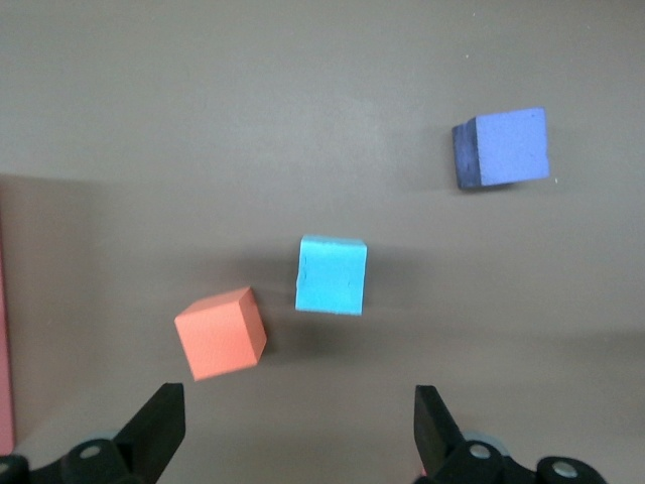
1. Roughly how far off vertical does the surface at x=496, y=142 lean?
87°
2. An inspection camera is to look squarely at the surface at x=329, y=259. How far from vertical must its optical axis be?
1°
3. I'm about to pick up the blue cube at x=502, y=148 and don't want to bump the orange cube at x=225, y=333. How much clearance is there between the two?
0.223 m
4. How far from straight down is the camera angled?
7°
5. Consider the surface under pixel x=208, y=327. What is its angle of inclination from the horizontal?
3°
